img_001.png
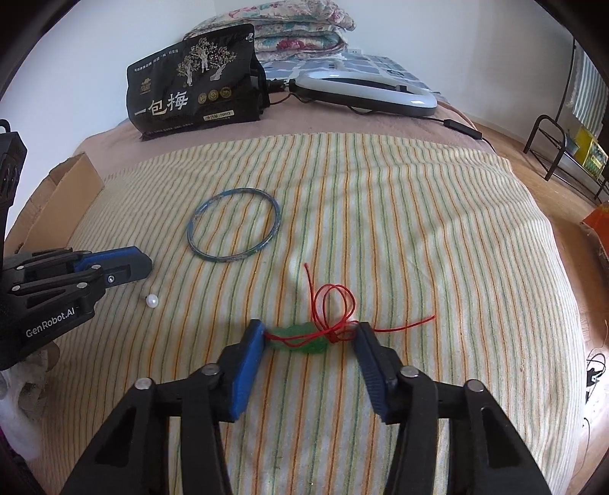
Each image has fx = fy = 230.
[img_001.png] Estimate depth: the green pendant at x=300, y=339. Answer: Depth: 5 inches.
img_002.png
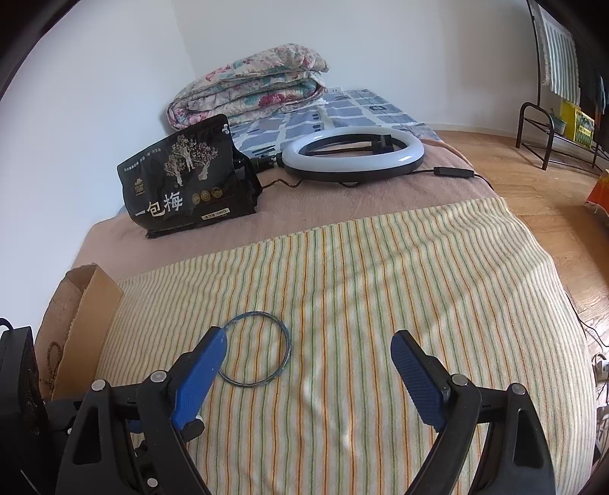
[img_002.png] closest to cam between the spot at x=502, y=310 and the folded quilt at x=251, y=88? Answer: The closer one is the spot at x=502, y=310.
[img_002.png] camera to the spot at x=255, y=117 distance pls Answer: I'd say 34 inches.
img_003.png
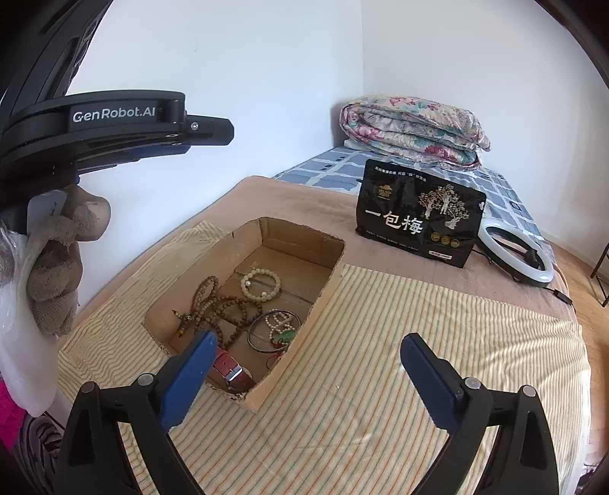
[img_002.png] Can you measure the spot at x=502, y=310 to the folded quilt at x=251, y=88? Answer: Roughly 42 inches in a straight line.
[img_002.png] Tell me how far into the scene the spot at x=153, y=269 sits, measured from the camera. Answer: It's 12 inches away.
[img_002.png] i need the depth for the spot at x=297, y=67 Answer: Around 27 inches.
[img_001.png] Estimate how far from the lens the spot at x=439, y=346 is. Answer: That's 4 inches.
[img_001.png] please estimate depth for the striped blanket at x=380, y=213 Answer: 6 inches from the camera.
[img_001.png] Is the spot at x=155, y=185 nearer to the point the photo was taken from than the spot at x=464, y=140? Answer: Yes.
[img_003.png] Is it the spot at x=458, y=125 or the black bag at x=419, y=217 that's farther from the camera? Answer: The farther one is the spot at x=458, y=125.
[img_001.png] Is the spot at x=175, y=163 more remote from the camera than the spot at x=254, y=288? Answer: Yes.
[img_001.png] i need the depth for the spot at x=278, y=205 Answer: Close to 7 inches.
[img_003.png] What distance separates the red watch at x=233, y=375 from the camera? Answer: I'd say 8 inches.
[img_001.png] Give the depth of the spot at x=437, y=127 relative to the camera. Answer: Around 10 inches.
